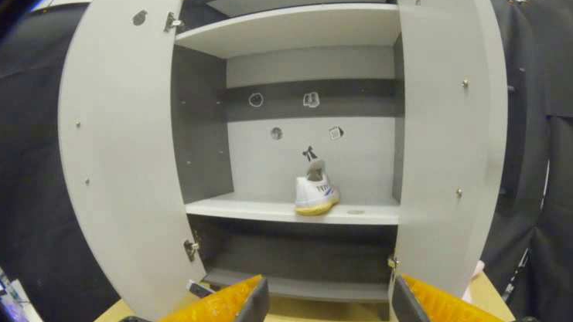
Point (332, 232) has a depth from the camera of 710 mm.
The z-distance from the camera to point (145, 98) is 421 mm.
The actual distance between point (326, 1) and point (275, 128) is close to 478 mm.
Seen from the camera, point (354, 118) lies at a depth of 645 mm.
